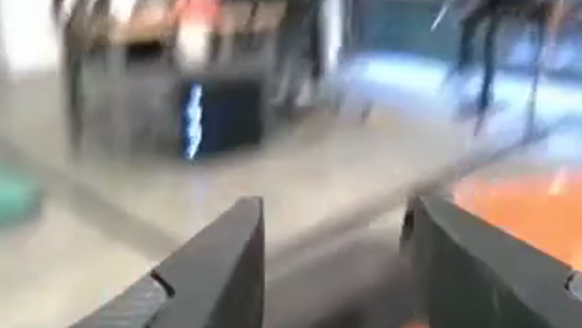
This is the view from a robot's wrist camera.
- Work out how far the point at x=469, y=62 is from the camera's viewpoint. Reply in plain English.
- It's roughly 4.7 meters from the lens.
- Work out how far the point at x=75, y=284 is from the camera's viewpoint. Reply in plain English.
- It's roughly 2.2 meters from the lens.
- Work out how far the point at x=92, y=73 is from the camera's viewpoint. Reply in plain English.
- It's roughly 3.5 meters from the lens.
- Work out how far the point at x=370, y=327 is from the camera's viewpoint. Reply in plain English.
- It's roughly 0.5 meters from the lens.
